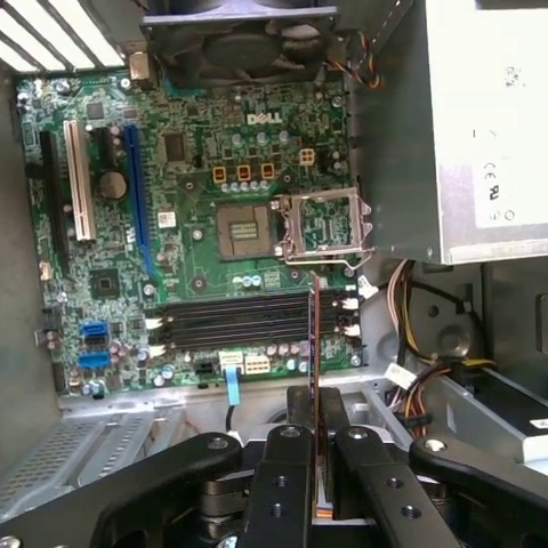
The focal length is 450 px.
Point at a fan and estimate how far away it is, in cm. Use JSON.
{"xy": [206, 42], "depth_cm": 22.6}
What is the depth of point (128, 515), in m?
0.086
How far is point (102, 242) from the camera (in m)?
0.345
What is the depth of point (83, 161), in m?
0.330
